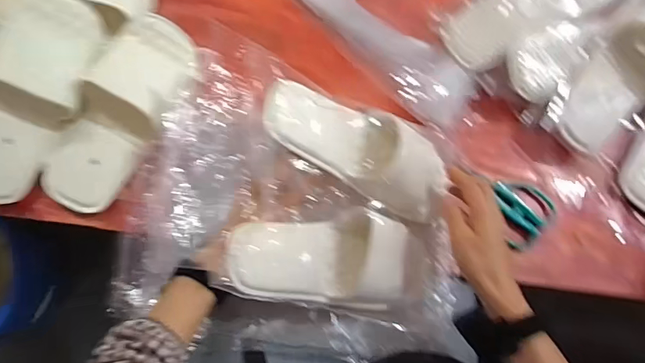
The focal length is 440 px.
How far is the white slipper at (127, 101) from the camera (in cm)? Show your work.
Edge pixels: (171, 21), (61, 204)
Real span parallel to the image plane ≈ 27.6 cm
Span in the image = √((171 − 61)² + (204 − 21)²) = 214 px
Distance from the camera = focal length × real span / span in the image = 440 × 27.6 / 214 = 56.7 cm
